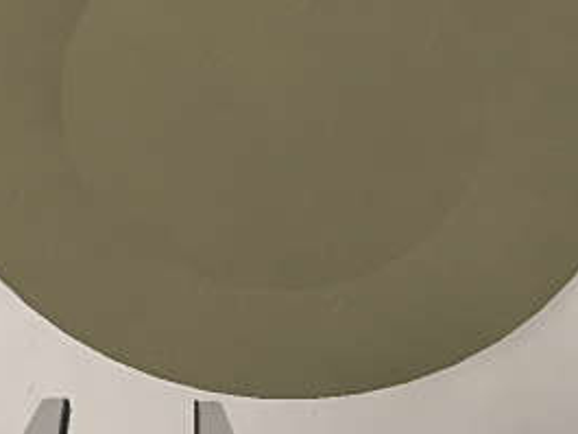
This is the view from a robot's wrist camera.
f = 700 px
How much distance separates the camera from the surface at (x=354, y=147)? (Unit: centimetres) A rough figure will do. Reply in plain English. The surface at (x=354, y=147) sits about 22 cm away.
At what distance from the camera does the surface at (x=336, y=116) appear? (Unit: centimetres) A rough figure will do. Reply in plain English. I'd estimate 22 cm.
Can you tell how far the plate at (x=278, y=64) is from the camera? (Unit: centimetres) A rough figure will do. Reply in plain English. Approximately 21 cm.
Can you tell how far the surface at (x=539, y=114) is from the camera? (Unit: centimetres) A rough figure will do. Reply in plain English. That's 21 cm.
